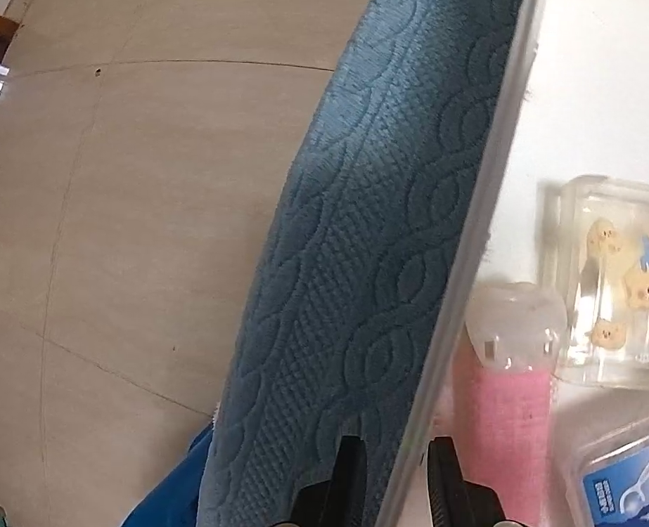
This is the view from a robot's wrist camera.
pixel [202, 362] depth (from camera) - 107.3 cm
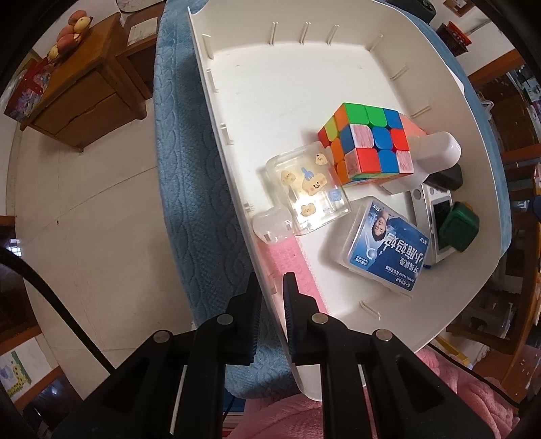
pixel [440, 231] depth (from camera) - 20.4 cm
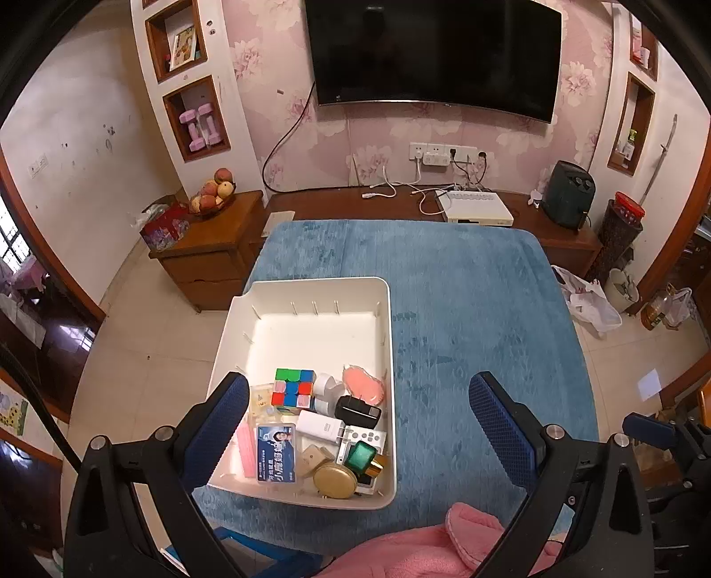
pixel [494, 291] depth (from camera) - 48.6 cm
